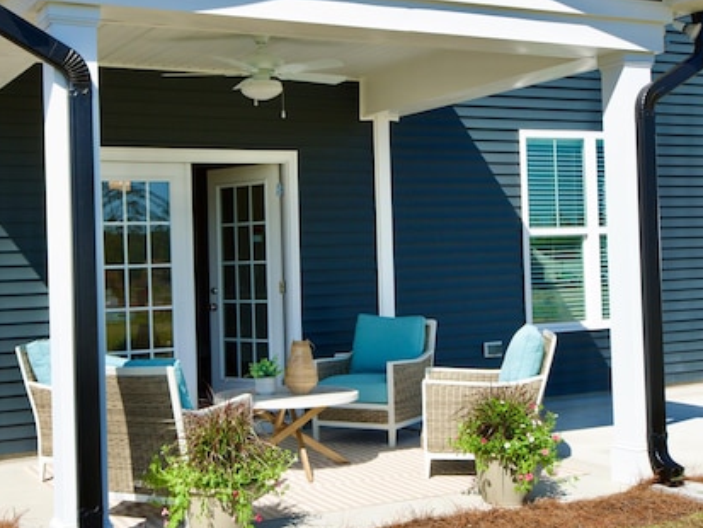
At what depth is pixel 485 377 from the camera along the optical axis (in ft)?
20.2

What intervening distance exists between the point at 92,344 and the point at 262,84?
2.78 metres

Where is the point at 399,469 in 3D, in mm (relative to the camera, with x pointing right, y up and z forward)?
(280, -1211, 6066)

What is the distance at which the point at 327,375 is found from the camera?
7.12 metres

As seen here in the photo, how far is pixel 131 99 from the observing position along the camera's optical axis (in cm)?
701

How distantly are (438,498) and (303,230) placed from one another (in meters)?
2.92

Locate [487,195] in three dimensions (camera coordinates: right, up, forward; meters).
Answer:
(1.14, 0.58, 8.53)

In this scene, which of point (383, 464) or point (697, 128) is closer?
point (383, 464)

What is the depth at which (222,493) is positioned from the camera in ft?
14.5

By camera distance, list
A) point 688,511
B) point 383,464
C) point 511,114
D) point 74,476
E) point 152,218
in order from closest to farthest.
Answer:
point 74,476, point 688,511, point 383,464, point 152,218, point 511,114

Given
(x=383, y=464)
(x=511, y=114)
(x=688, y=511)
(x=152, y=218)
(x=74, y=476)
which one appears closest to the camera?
(x=74, y=476)

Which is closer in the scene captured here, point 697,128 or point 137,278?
point 137,278

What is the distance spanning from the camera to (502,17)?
5.28 m

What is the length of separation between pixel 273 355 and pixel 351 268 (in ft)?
2.96

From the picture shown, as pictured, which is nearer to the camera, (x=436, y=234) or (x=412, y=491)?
(x=412, y=491)

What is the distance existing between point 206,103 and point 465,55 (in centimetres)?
192

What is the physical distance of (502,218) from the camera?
339 inches

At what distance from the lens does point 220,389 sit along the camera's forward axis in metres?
8.12

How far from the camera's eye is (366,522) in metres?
4.89

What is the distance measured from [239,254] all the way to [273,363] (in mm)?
2213

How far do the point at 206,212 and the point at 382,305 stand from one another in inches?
79.6

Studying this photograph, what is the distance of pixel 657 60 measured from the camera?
9330mm

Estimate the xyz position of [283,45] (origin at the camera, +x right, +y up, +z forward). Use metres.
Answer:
(-0.44, 1.40, 6.45)
